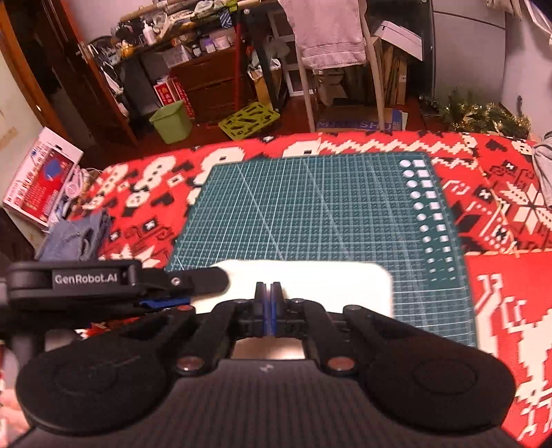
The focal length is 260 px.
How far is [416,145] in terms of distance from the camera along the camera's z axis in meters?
0.294

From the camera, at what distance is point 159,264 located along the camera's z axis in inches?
10.79

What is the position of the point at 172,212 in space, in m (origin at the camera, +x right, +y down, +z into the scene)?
(-0.125, -0.019, 0.329)

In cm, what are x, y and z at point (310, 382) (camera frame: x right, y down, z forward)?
(1.0, 3.5, 5.0)

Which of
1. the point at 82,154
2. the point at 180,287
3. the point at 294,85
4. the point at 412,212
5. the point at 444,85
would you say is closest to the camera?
the point at 180,287

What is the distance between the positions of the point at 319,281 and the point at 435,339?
0.096 metres

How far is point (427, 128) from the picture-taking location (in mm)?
1049

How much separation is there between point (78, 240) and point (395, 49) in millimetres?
1578

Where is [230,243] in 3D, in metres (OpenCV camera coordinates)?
(-0.037, 0.017, 0.266)

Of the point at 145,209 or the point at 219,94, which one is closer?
the point at 145,209

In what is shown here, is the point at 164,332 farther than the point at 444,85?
No

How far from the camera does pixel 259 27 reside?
1153 mm

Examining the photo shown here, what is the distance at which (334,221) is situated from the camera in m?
0.251

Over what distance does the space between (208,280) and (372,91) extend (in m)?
1.462

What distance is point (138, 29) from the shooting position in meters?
1.256

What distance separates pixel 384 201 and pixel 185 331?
0.783 feet

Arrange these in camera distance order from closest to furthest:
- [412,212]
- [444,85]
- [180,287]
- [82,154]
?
[180,287]
[412,212]
[444,85]
[82,154]

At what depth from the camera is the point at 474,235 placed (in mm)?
191

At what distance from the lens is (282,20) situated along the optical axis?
4.046 ft

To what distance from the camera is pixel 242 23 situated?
111.2cm

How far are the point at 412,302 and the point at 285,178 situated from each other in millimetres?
204

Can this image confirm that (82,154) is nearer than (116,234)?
No

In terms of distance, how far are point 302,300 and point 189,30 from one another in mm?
1719
